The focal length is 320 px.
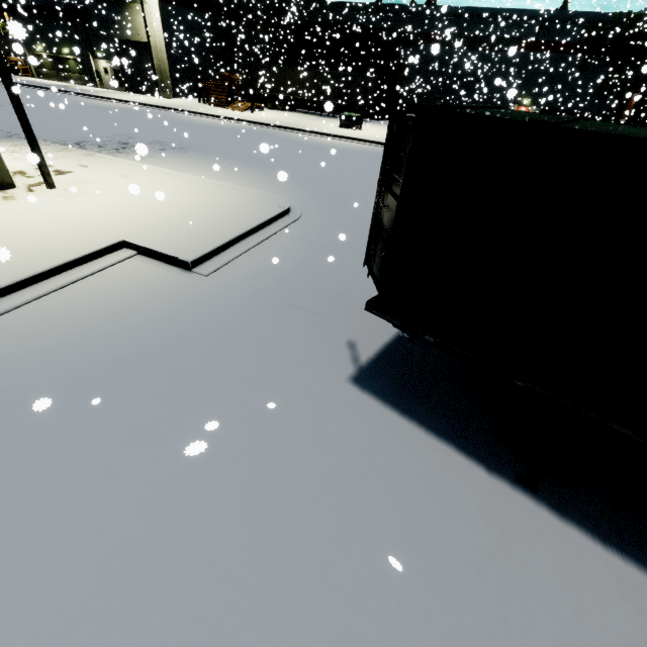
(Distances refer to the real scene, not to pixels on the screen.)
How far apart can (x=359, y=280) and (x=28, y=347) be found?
20.3 feet

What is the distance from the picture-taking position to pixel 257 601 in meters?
2.88

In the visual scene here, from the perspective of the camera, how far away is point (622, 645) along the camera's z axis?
286 cm

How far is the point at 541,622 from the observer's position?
294cm

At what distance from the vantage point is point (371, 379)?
5.12 meters

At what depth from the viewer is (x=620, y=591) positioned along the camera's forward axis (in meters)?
3.18

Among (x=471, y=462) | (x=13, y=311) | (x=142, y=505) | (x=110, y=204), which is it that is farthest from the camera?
(x=110, y=204)

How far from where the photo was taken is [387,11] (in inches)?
1582

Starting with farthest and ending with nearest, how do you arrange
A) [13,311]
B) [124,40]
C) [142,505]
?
[124,40] → [13,311] → [142,505]

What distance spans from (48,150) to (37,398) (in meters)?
14.5

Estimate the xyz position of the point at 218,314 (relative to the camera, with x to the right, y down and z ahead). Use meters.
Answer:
(-1.98, -0.16, 6.11)

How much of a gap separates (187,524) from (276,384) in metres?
2.05

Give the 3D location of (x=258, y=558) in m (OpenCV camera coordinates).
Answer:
(-0.63, 2.28, 3.14)

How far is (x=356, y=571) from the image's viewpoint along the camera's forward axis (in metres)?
3.12

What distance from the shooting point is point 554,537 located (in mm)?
3516

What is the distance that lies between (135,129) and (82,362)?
18.7 meters

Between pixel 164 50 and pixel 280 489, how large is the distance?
43213 mm

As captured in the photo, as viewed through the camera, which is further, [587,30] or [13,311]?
[587,30]

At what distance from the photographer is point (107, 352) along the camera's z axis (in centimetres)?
512

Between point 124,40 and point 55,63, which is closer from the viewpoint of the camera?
point 124,40

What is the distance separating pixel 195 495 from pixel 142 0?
42358mm

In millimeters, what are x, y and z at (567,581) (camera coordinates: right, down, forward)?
(2422, 2562, 3209)
